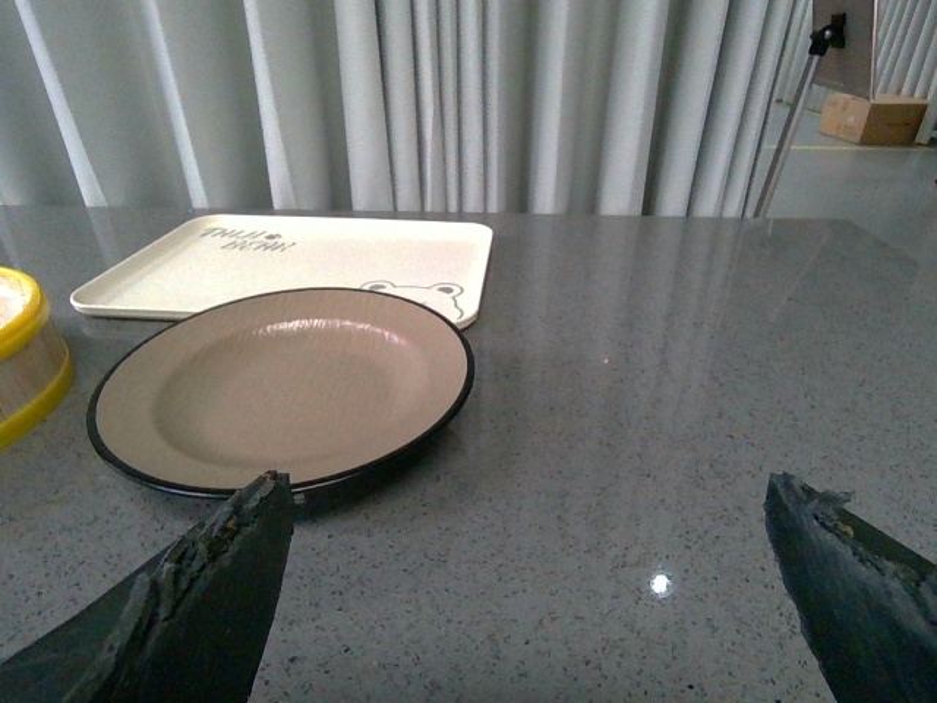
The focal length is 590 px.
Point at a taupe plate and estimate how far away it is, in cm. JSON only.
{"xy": [311, 384], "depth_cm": 39.0}
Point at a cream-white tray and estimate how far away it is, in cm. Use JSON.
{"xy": [215, 259], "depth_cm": 63.2}
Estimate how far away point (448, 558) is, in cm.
28.8
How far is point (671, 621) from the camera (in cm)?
25.9
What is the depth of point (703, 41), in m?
0.68
